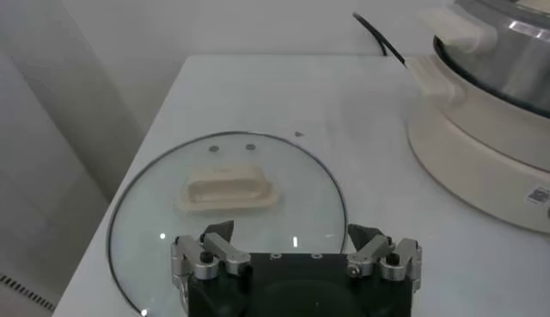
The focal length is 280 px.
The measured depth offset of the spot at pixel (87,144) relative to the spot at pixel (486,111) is 522 mm.
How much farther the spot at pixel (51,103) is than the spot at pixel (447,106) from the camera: 391 mm.
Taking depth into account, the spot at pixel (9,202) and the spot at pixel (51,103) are 303 mm apart.
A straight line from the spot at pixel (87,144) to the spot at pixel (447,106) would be 893 mm long.
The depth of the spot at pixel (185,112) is 493 mm.
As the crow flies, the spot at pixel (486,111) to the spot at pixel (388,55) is 401 mm.
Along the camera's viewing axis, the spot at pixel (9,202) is 528 mm out.
